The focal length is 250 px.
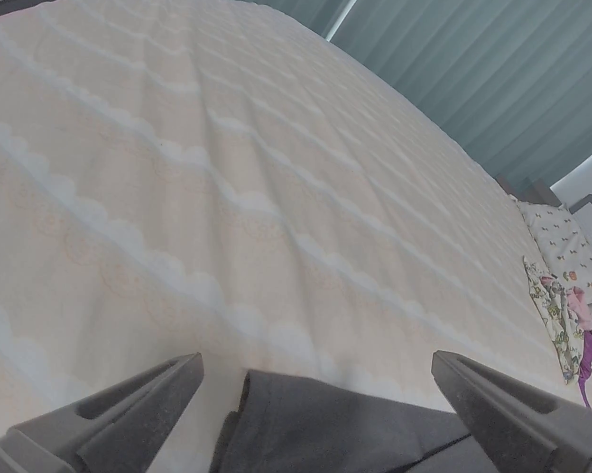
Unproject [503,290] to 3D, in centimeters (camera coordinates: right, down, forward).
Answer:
(36.0, 9.6, 33.9)

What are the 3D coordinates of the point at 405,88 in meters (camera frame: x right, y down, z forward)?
(0.617, -0.857, 1.203)

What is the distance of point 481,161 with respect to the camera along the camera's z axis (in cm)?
135.5

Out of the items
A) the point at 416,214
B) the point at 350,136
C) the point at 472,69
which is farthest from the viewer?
the point at 472,69

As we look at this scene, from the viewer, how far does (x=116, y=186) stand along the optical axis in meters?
0.134

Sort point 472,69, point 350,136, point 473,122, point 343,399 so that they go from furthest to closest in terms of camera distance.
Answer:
point 473,122
point 472,69
point 350,136
point 343,399

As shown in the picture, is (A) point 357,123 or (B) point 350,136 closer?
(B) point 350,136

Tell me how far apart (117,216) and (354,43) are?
4.901ft

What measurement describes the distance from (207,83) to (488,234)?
0.595 metres

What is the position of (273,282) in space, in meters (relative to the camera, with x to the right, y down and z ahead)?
(-0.014, 0.029, 0.153)

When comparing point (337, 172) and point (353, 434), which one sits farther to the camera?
point (337, 172)

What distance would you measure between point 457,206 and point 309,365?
1.497ft

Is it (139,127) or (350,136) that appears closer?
(139,127)

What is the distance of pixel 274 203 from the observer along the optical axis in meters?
0.191

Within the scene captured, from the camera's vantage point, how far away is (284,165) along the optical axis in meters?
0.226

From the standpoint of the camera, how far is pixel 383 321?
178 mm

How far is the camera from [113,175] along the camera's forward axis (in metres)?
0.137

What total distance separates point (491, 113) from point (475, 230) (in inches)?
51.19

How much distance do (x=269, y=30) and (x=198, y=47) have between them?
1.213 ft

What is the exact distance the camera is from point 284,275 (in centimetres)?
16.0

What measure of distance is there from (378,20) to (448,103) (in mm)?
615

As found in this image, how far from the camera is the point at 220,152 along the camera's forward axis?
19.4 centimetres

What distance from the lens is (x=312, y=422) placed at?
0.107 meters
